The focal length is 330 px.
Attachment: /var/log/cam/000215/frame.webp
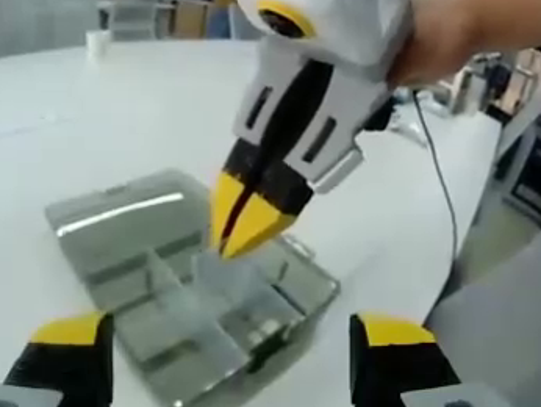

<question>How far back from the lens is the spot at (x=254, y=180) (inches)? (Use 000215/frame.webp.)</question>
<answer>7.4in.</answer>
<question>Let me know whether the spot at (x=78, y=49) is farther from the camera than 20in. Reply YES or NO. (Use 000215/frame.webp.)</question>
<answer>YES.</answer>
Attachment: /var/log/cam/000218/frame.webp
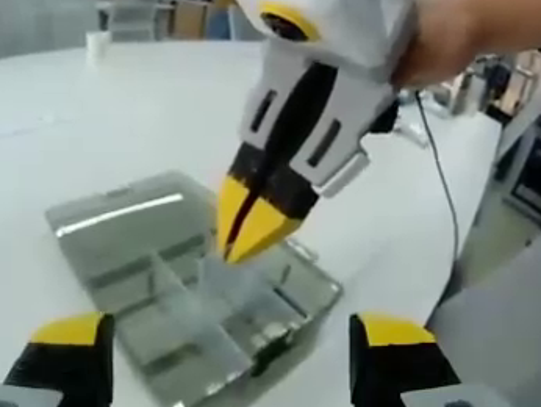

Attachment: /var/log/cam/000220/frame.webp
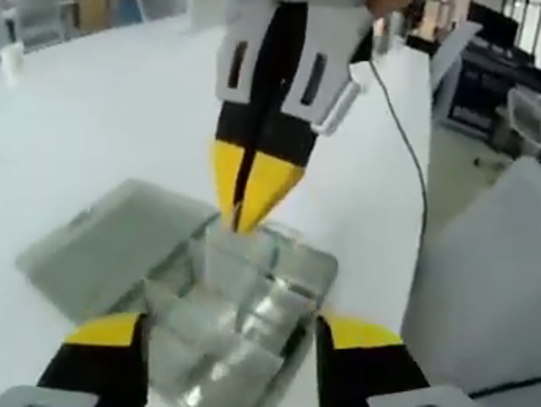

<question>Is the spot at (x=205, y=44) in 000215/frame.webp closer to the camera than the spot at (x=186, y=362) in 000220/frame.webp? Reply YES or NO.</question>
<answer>NO.</answer>
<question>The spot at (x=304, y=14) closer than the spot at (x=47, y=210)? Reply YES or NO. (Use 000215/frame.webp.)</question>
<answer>YES.</answer>
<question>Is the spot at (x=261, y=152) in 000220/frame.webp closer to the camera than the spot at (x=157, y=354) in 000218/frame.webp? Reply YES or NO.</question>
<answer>YES.</answer>
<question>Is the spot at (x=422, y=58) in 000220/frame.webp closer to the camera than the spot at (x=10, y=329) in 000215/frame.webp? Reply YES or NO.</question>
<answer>NO.</answer>
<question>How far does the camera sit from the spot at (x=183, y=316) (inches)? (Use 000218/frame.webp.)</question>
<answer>9.1in.</answer>
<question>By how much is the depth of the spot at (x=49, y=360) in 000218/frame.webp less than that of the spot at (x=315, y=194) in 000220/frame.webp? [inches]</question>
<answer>13.8in.</answer>
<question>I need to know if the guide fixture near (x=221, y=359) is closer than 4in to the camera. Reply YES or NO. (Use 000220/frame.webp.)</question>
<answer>NO.</answer>
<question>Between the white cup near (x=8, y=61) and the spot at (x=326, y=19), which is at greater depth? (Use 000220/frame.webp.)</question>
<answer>The white cup near (x=8, y=61).</answer>
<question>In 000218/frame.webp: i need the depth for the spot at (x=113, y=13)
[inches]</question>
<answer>86.9in.</answer>
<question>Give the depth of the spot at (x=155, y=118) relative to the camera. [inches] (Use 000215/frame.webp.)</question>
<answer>21.4in.</answer>
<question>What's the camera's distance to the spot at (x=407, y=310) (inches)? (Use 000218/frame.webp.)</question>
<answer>12.5in.</answer>
